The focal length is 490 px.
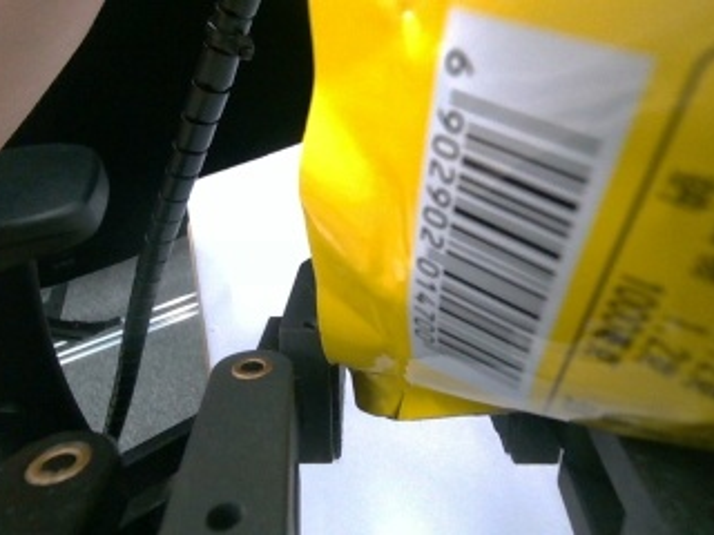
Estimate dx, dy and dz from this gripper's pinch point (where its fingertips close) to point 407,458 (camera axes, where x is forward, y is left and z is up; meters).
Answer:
(0.081, -0.008, -0.070)

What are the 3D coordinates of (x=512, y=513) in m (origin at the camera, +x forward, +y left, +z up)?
(0.170, -0.055, -0.088)

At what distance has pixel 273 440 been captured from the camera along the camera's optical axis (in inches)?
2.31

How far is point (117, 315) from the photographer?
50.27 inches

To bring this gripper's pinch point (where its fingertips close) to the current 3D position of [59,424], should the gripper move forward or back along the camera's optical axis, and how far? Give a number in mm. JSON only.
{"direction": "forward", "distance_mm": 208}

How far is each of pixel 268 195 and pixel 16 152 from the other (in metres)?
0.143

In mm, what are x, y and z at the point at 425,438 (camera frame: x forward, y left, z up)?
(197, -28, -70)

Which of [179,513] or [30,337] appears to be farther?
[30,337]

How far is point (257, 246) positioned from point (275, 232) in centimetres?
1.4

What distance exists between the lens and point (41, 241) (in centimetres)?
21.5

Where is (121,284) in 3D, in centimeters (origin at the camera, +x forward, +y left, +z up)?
(136.1, 65.3, -4.6)

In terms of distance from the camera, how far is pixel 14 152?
10.04 inches

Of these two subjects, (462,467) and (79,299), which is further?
(79,299)

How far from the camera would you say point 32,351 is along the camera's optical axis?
288mm

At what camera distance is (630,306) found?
4.7 cm

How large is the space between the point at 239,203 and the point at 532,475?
0.248 meters

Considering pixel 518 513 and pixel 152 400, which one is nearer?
pixel 518 513

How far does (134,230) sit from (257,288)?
1.049 metres

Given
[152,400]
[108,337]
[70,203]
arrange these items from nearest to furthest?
1. [70,203]
2. [152,400]
3. [108,337]

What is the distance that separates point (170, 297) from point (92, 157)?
1.095m

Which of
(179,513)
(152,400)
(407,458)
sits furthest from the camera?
(152,400)

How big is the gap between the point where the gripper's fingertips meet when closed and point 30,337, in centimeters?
26.6

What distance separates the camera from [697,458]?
5.4 centimetres

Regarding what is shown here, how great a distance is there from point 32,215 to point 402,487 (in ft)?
0.633

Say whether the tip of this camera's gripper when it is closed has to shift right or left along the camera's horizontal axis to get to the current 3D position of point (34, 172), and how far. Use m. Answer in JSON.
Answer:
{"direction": "left", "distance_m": 0.170}

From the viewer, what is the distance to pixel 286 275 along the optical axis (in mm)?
278

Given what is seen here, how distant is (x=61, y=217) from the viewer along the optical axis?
216mm
